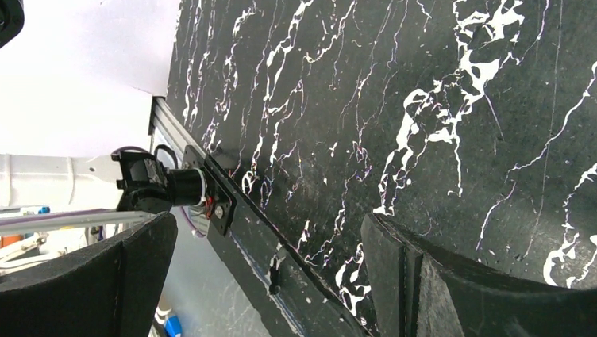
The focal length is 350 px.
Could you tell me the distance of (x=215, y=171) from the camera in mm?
563

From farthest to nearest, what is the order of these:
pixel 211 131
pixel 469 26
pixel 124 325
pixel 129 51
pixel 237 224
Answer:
pixel 129 51 → pixel 211 131 → pixel 237 224 → pixel 469 26 → pixel 124 325

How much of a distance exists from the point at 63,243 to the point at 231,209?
3.956 ft

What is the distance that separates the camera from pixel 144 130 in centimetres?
82.0

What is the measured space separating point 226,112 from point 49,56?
40.2 centimetres

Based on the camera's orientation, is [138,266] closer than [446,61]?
Yes

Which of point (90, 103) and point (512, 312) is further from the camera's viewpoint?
point (90, 103)

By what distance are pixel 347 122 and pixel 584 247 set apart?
0.662ft

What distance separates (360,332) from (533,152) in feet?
0.718

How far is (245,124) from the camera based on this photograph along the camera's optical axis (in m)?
0.481

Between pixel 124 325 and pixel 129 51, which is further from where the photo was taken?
pixel 129 51

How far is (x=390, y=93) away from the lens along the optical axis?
0.299m

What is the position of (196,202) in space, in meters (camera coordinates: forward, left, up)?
(0.559, 0.168, -0.056)

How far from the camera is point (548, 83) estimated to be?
0.212 meters

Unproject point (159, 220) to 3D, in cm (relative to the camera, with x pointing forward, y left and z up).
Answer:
(12.7, 5.3, -2.0)

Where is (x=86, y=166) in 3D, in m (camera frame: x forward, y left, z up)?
(0.453, 0.286, 0.003)

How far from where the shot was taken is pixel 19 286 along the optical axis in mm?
65

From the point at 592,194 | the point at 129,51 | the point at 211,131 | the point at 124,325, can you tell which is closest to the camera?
the point at 124,325

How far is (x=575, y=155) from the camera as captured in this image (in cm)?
20.2

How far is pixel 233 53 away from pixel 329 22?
0.648 ft

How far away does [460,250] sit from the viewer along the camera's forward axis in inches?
9.96

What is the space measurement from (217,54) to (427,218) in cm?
41.9

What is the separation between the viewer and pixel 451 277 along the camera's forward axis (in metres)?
0.074
